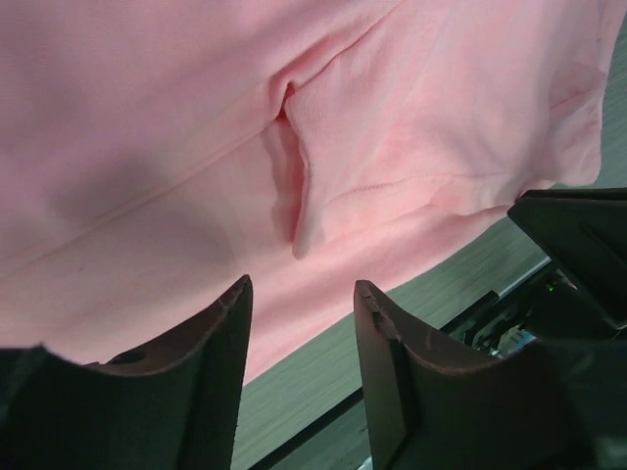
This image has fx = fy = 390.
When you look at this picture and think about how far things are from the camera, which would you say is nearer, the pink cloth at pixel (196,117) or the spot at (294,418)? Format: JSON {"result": "pink cloth at pixel (196,117)"}
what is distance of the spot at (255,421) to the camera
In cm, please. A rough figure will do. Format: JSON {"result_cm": 23}
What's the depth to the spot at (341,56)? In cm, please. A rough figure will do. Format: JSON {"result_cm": 13}
